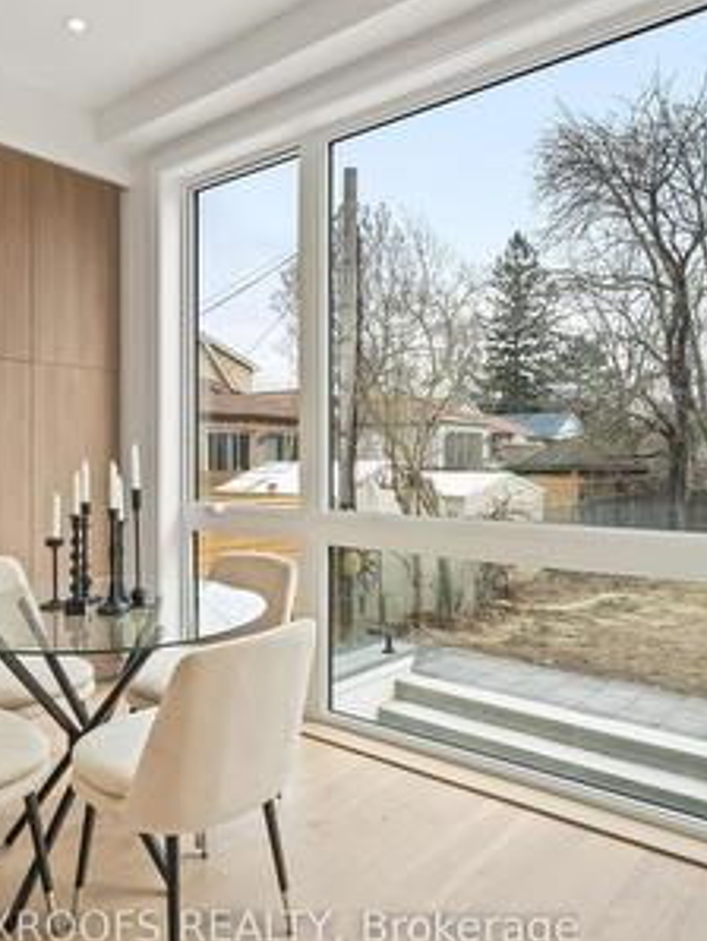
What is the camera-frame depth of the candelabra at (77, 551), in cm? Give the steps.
Edge pixels: (82, 503), (78, 615)
Actual size parallel to the image plane ≈ 37.7 cm
Size in the image = √((82 - 78)² + (615 - 503)²) = 112 px
Focal length ≈ 760 px
Depth = focal length · actual size / size in the image = 760 · 37.7 / 112 = 255.8 cm
